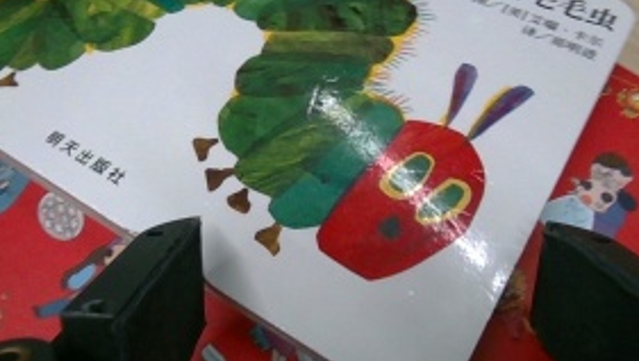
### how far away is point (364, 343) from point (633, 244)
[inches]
2.8 in or so.

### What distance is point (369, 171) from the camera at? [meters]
About 0.102 m.

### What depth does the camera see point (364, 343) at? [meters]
I'd estimate 0.084 m.

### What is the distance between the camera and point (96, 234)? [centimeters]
The depth is 12.0 cm.

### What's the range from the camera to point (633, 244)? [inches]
Its depth is about 4.4 in.

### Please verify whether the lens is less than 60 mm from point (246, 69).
no

